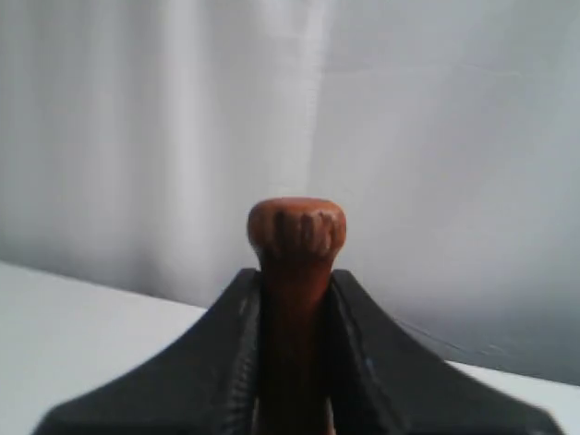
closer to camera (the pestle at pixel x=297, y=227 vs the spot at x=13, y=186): pestle at pixel x=297, y=227
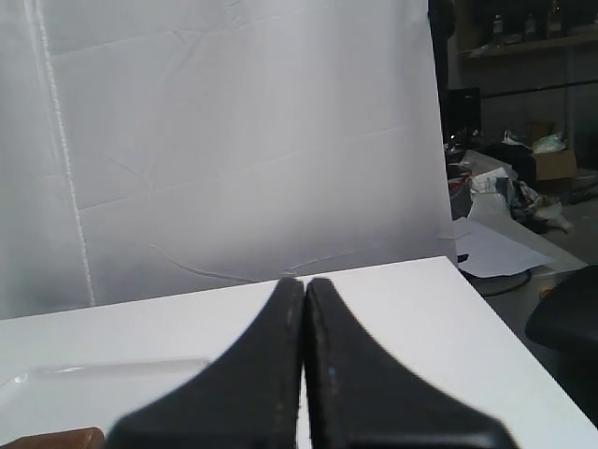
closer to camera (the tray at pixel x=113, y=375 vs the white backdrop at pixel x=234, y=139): tray
